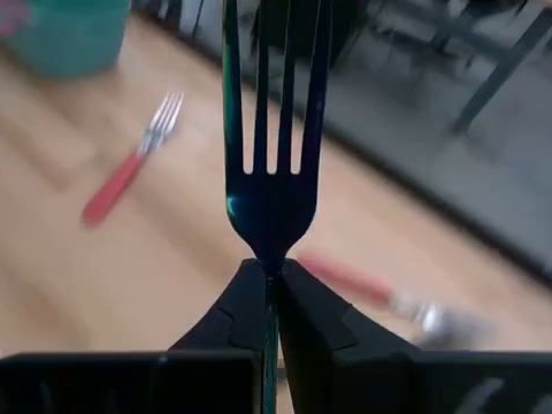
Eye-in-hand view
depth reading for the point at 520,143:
9.2ft.
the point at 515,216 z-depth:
7.1ft.
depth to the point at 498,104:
10.4ft.
